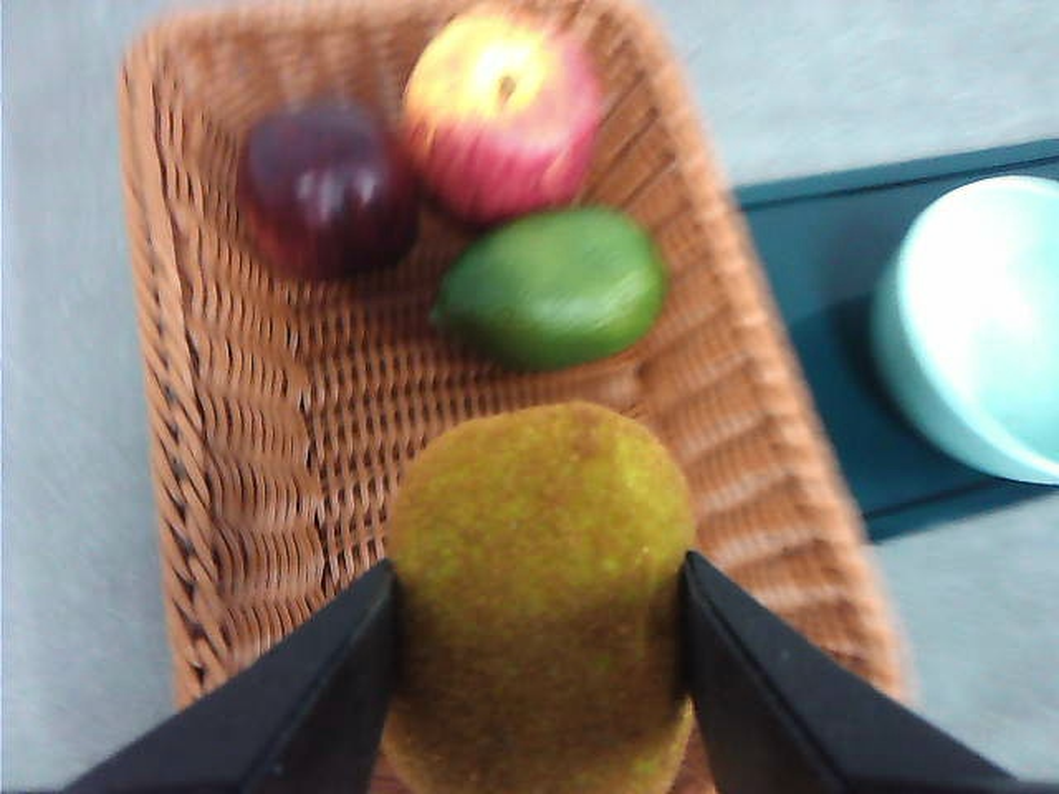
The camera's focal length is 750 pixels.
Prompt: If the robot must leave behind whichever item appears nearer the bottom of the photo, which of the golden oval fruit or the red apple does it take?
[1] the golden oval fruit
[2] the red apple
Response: [2]

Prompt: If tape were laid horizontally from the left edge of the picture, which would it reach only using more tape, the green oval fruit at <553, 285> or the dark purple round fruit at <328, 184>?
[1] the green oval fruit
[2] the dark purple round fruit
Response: [1]

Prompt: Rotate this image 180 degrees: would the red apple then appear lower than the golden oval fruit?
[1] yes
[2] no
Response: [1]

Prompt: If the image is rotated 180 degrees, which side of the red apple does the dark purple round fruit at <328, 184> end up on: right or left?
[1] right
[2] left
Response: [1]

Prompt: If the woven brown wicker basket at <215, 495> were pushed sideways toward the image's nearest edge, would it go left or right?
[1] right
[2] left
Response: [2]

